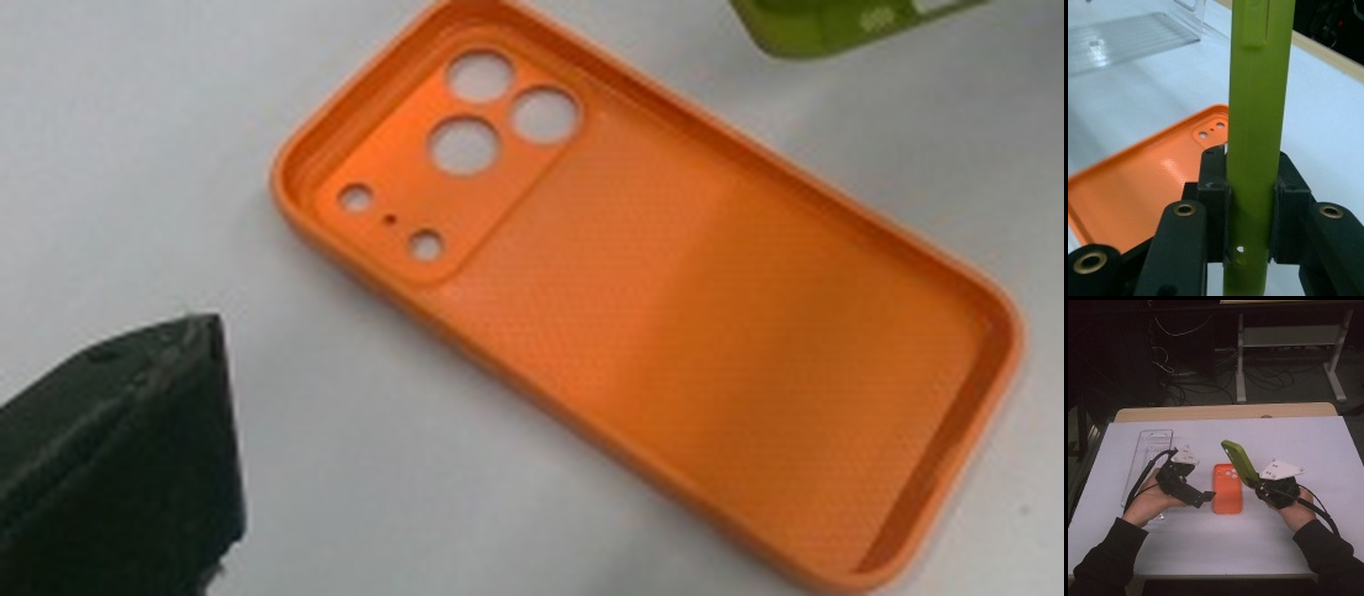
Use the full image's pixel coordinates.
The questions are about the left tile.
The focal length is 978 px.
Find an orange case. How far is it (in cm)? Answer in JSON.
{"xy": [649, 288], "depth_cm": 21.2}
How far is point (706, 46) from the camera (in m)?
0.246
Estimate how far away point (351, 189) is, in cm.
22.3
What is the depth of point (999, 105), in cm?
23.9
